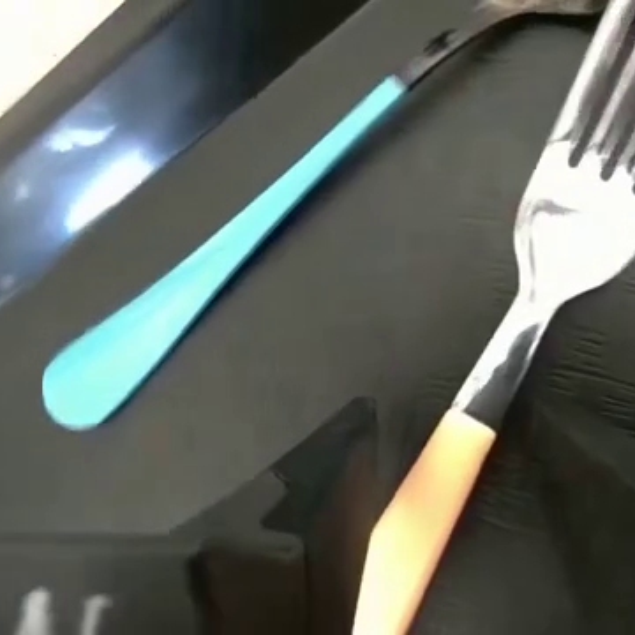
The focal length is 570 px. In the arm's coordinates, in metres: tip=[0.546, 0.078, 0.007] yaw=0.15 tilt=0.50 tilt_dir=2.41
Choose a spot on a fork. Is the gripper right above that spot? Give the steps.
Fork: pixel (547, 302)
Going straight down, the gripper lands at: (452, 416)
Error right in the picture: about 0.017 m
Error up in the picture: about 0.021 m
Picture right, in the arm's axes = (cos(yaw), sin(yaw)) = (cos(0.15), sin(0.15)) = (0.989, 0.149)
Picture up, in the arm's axes = (-sin(yaw), cos(yaw)) = (-0.149, 0.989)
Move = error right * picture right + error up * picture up = 0.017 * (0.989, 0.149) + 0.021 * (-0.149, 0.989) = (0.014, 0.023) m
New position = tip + move = (0.546, 0.078) + (0.014, 0.023) = (0.560, 0.101) m
Distance to move = sqrt(0.014^2 + 0.023^2) = 0.027 m
Lined up (within 0.02 m)? 0.027 >= 0.02, so no
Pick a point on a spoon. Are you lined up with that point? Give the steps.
Spoon: pixel (228, 256)
Going straight down, the gripper lands at: (452, 416)
Error right in the picture: about -0.050 m
Error up in the picture: about 0.032 m
Picture right, in the arm's axes = (cos(yaw), sin(yaw)) = (cos(0.15), sin(0.15)) = (0.989, 0.149)
Picture up, in the arm's axes = (-sin(yaw), cos(yaw)) = (-0.149, 0.989)
Move = error right * picture right + error up * picture up = -0.050 * (0.989, 0.149) + 0.032 * (-0.149, 0.989) = (-0.054, 0.024) m
New position = tip + move = (0.546, 0.078) + (-0.054, 0.024) = (0.492, 0.102) m
Distance to move = sqrt((-0.054)^2 + 0.024^2) = 0.059 m
Lined up (within 0.02 m)? 0.059 >= 0.02, so no
